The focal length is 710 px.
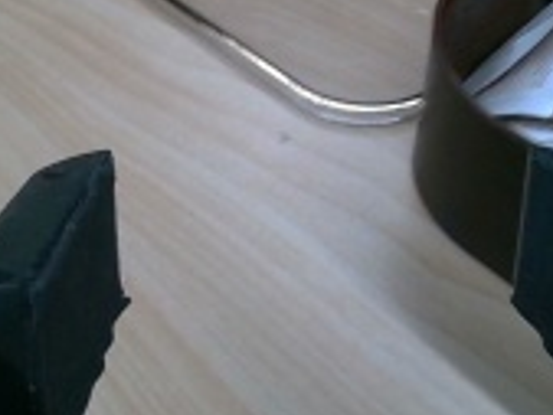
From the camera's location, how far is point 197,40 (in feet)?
0.920

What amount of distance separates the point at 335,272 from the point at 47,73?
141mm

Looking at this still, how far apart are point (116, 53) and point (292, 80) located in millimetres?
73

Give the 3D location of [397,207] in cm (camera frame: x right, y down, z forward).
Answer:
(3.9, 0.0, 23.5)

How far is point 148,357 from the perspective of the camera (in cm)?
21.1

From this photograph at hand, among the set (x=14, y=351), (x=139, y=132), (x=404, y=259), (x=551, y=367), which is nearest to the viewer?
(x=14, y=351)

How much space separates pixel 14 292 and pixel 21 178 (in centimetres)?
19.3

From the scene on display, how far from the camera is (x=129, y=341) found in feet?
0.704

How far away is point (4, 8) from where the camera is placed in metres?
0.297

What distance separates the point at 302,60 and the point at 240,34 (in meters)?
0.029

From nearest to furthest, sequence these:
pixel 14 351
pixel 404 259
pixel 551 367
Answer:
pixel 14 351
pixel 551 367
pixel 404 259

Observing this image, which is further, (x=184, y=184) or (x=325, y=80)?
(x=325, y=80)

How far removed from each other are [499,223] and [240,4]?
0.485 feet

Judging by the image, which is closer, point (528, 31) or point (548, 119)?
point (548, 119)

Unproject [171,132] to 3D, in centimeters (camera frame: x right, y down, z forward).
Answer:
(-3.8, -2.7, 25.6)

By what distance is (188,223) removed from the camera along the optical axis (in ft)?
0.771

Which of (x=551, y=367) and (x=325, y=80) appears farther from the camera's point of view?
(x=325, y=80)

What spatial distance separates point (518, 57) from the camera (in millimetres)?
222

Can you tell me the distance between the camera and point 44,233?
0.253ft

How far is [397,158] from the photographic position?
245 mm

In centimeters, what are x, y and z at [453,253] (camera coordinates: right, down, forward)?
(5.5, 1.4, 22.5)

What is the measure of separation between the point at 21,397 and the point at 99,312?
2.0 centimetres

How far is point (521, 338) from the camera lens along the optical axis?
20.9 cm
